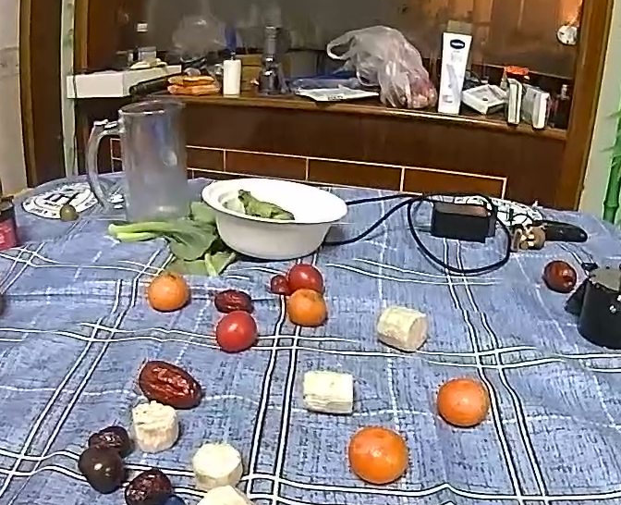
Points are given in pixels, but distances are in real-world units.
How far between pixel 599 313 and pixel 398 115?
71.6 cm

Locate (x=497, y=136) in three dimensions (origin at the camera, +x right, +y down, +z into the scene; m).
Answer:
(0.348, -0.229, 1.030)

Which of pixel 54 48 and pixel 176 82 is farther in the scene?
pixel 54 48

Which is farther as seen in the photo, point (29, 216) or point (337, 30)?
point (337, 30)

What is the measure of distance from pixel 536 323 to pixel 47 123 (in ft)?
5.195

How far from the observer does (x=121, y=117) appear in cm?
61.3

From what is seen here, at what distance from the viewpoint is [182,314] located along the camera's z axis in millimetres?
479

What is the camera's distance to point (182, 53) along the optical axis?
146.3 cm

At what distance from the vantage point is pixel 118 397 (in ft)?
1.201

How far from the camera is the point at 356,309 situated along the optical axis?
18.81 inches

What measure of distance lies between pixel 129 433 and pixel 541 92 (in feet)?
3.076

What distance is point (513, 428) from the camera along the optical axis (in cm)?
33.7

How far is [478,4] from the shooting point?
1112 millimetres

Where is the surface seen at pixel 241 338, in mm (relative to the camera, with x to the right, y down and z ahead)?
(-52, 63, 420)

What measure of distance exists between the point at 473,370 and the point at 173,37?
136.4 centimetres

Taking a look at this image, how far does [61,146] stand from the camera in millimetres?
1663

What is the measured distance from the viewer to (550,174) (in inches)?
40.37

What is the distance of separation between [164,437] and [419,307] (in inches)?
10.20

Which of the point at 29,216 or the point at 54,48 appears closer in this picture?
the point at 29,216

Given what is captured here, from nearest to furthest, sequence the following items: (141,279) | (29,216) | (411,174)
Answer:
(141,279)
(29,216)
(411,174)

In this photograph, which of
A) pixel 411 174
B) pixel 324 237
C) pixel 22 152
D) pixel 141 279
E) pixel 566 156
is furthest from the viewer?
pixel 22 152

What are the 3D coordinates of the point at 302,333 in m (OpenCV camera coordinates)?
(-0.007, 0.064, 0.448)

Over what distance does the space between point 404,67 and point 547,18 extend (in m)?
0.339
